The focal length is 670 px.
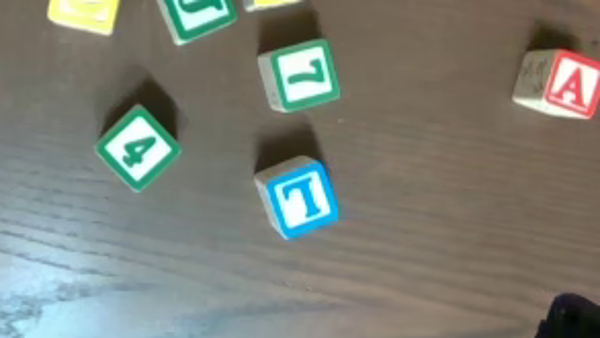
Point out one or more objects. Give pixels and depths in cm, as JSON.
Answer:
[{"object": "block", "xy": [560, 82], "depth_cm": 35.9}]

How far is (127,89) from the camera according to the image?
33.1cm

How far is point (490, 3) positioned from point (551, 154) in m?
0.092

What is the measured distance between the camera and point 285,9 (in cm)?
34.6

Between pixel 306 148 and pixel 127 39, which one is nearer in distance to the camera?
pixel 127 39

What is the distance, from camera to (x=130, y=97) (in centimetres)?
33.2

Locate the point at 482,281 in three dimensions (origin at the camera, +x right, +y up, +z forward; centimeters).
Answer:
(9.9, -6.1, 39.5)

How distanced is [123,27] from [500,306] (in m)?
0.259

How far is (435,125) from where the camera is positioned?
376 millimetres

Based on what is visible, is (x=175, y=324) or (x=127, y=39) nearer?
(x=127, y=39)

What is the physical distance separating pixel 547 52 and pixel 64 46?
0.250m

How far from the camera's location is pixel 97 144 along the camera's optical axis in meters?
0.330

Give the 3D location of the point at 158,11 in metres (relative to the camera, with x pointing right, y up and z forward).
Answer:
(-0.072, 0.081, 0.329)

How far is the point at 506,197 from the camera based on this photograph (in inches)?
15.44

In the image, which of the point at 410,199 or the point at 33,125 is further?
the point at 410,199

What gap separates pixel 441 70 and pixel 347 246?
0.356ft

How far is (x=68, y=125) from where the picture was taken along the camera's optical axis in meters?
0.326

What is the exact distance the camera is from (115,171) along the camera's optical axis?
0.335 metres
